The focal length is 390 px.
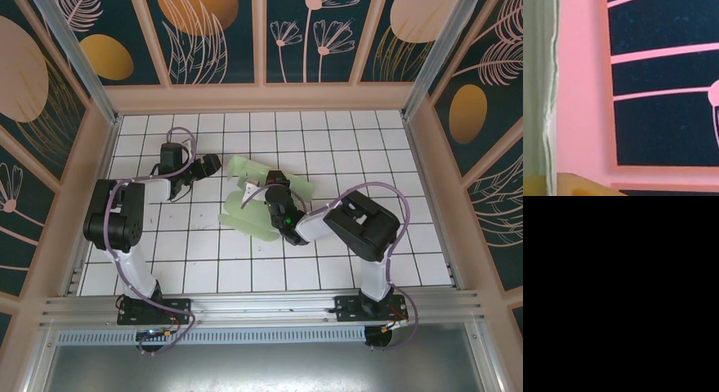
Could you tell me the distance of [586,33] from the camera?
0.480 m

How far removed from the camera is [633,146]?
561mm

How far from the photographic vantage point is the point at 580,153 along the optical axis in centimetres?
56.4

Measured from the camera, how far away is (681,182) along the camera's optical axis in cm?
59.1

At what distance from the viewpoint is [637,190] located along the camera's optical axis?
1.962 feet

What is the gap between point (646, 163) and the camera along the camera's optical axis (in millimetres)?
576

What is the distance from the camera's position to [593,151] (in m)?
0.563

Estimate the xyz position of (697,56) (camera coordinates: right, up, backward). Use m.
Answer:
(0.091, 0.052, -0.499)

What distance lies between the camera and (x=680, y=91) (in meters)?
0.522

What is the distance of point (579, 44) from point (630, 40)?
6.3cm

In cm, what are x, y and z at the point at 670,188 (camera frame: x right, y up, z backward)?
(6.6, -12.7, -59.6)

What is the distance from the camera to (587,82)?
512 millimetres

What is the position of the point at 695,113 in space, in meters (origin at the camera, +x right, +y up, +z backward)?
(0.093, -0.019, -0.538)
